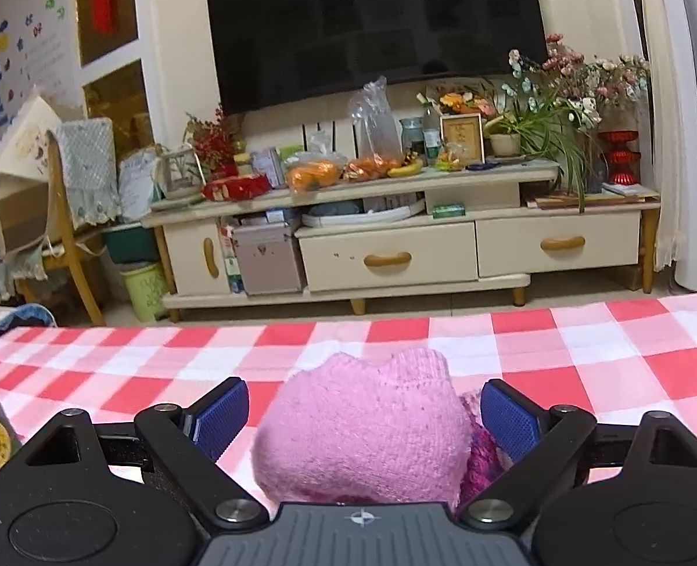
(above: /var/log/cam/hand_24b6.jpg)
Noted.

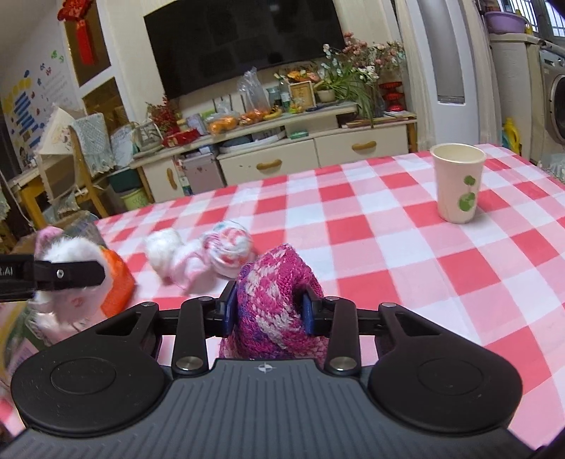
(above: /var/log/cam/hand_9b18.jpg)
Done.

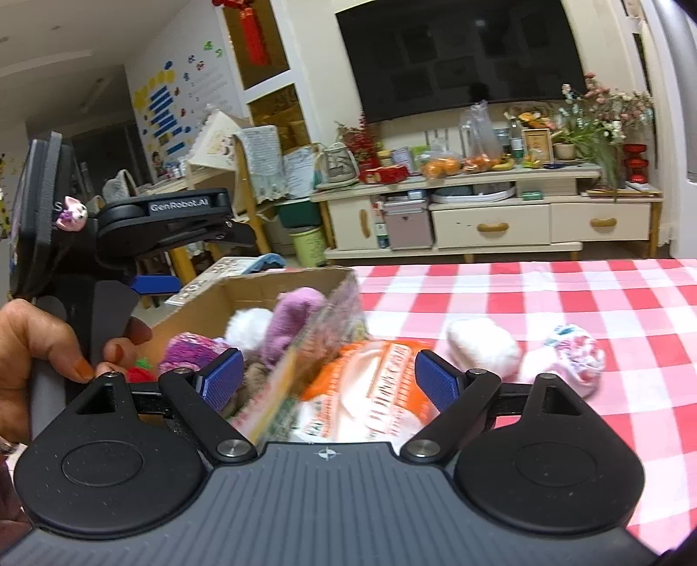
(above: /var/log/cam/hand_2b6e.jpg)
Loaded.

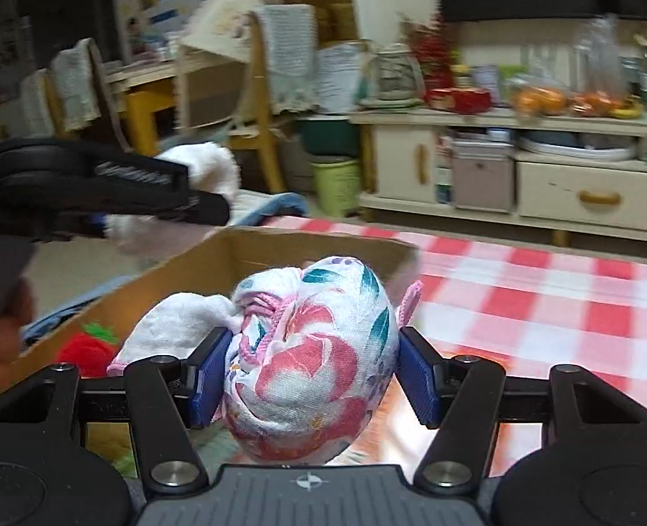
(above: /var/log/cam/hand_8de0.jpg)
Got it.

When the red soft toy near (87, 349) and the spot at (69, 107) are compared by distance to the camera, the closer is the red soft toy near (87, 349).
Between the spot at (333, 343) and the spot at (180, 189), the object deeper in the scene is the spot at (180, 189).
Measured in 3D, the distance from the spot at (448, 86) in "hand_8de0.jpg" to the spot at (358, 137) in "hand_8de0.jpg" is 0.4 m.
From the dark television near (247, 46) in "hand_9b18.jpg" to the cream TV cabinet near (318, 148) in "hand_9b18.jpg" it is 0.8 m.
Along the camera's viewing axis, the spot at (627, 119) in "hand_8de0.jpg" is 1.1 m out.
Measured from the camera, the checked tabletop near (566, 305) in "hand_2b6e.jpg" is 0.3 m away.
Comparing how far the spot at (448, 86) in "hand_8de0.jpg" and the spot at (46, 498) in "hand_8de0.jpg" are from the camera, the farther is the spot at (448, 86) in "hand_8de0.jpg".
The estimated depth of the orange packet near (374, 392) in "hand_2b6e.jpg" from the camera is 0.2 m.
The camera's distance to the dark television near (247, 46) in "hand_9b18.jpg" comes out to 1.3 m.
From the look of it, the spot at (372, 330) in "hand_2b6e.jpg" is 0.4 m from the camera.
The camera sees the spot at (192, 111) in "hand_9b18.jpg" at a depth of 1.6 m.
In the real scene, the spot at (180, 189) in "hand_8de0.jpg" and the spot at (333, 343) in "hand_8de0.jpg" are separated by 0.1 m, point to point.
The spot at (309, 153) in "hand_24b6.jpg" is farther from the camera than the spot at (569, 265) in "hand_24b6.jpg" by 0.2 m.
